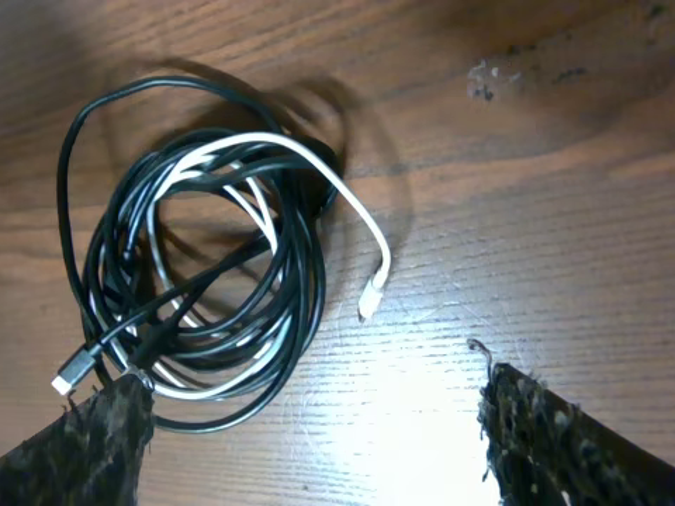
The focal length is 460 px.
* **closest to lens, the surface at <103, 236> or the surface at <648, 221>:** the surface at <648, 221>
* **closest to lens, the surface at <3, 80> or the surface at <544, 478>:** the surface at <544, 478>
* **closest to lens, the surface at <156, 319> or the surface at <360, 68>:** the surface at <360, 68>
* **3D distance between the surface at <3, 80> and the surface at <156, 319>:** 16.3 cm
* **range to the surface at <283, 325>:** 19.8 cm
